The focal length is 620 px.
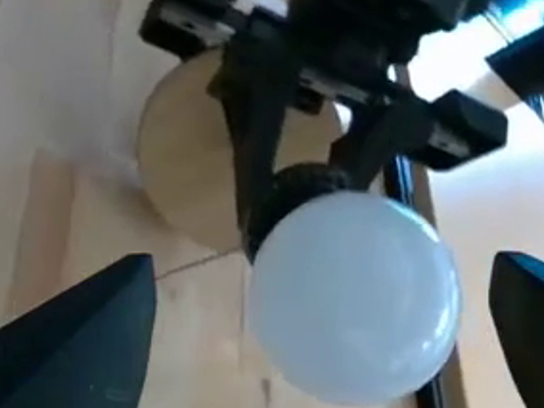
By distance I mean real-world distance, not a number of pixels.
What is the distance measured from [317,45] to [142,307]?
20.9cm

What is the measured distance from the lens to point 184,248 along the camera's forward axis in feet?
1.471

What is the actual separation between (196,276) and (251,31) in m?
0.222

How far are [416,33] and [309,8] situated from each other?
50 millimetres

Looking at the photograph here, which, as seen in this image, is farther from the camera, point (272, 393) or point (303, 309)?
point (272, 393)

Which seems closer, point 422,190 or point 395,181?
point 395,181

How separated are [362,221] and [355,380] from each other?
0.039 metres

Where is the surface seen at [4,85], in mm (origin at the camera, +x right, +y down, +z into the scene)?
(-167, -74, 383)

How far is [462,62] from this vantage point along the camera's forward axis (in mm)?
1203

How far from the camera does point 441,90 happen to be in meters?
1.040

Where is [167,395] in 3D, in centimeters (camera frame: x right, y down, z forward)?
(-6.5, 11.9, 39.2)

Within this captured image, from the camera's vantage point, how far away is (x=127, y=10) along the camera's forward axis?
49.4cm

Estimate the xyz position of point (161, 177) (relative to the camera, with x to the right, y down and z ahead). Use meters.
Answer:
(-0.068, -0.017, 0.386)

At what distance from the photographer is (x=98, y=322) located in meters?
0.082

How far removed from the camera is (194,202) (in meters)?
0.395

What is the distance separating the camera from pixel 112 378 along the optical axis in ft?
0.286

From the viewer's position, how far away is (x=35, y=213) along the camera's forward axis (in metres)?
0.369

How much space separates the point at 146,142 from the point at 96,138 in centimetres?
6.6

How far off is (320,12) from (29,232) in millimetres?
210

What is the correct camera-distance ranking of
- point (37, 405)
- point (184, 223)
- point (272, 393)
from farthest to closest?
point (272, 393) > point (184, 223) > point (37, 405)

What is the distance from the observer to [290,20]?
0.940 feet

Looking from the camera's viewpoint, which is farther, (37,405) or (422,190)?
(422,190)

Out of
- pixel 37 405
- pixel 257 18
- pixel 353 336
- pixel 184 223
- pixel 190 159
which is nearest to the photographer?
pixel 37 405
